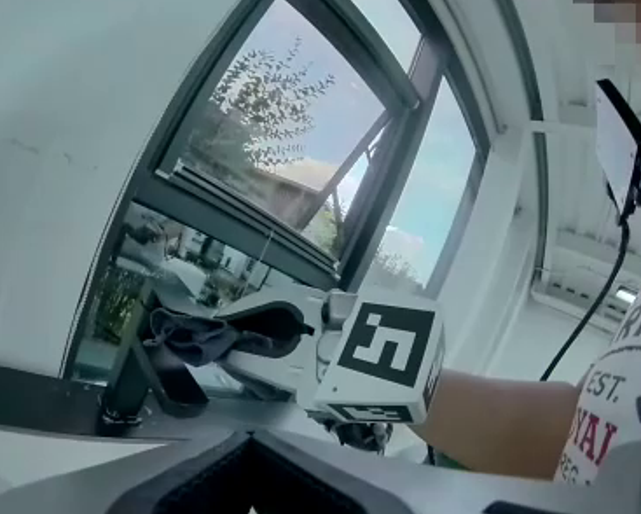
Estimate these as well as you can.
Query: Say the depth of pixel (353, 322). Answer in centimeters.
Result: 18.5 centimeters
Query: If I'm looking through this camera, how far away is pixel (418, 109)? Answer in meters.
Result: 1.121 meters
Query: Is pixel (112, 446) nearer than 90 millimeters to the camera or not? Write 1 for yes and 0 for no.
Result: 0
